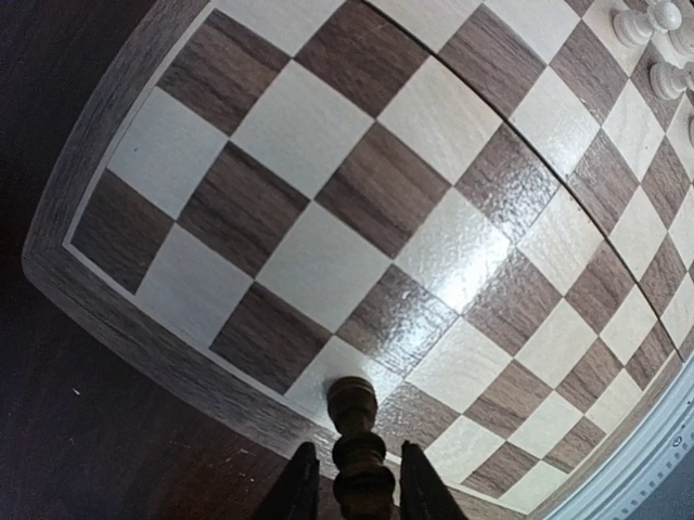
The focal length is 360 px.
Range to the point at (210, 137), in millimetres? about 96 millimetres
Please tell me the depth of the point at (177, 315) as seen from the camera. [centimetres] about 10.9 centimetres
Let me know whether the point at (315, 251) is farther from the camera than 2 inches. yes
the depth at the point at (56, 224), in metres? about 0.096 metres
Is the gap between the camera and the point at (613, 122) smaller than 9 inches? yes
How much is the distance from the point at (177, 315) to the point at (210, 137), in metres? about 0.057 metres
